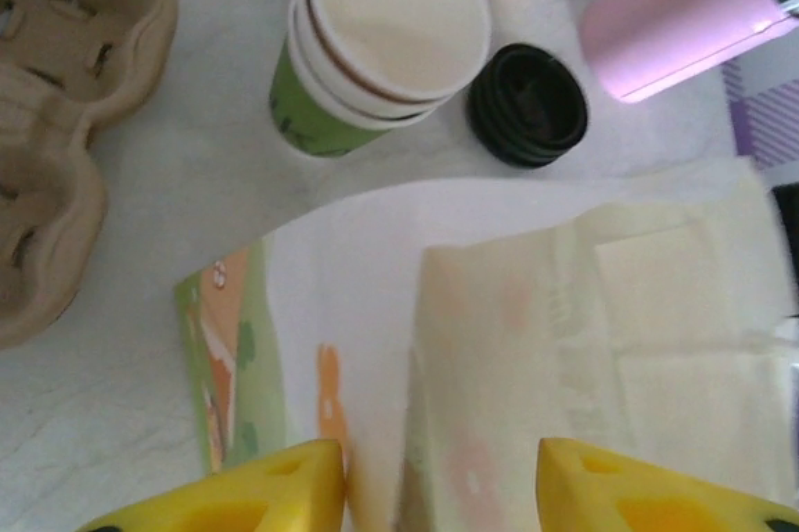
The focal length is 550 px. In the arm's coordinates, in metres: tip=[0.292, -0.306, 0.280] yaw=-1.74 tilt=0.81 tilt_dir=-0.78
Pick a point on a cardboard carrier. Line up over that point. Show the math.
Cardboard carrier: pixel (56, 136)
Spot straight below the gripper: (206, 393)
Error right in the image ≈ -0.080 m
Error up in the image ≈ 0.119 m
Image right, in the arm's axes = (cos(yaw), sin(yaw)) = (cos(-1.74), sin(-1.74)) = (-0.168, -0.986)
Image up, in the arm's axes = (-sin(yaw), cos(yaw)) = (0.986, -0.168)
Move = error right × image right + error up × image up = -0.080 × (-0.168, -0.986) + 0.119 × (0.986, -0.168) = (0.131, 0.059) m
Goal = tip + move = (0.292, -0.306) + (0.131, 0.059) = (0.423, -0.247) m
Length of the move = √(0.131² + 0.059²) = 0.144 m
Lined up to begin with (within 0.02 m)? 0.144 ≥ 0.02, so no
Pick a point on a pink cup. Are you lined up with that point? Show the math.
Pink cup: pixel (679, 25)
Spot straight below the gripper: (206, 393)
Error right in the image ≈ 0.308 m
Error up in the image ≈ 0.273 m
Image right, in the arm's axes = (cos(yaw), sin(yaw)) = (cos(-1.74), sin(-1.74)) = (-0.168, -0.986)
Image up, in the arm's axes = (-sin(yaw), cos(yaw)) = (0.986, -0.168)
Move = error right × image right + error up × image up = 0.308 × (-0.168, -0.986) + 0.273 × (0.986, -0.168) = (0.217, -0.350) m
Goal = tip + move = (0.292, -0.306) + (0.217, -0.350) = (0.509, -0.656) m
Length of the move = √(0.217² + (-0.350)²) = 0.412 m
Lined up (within 0.02 m)? 0.412 ≥ 0.02, so no
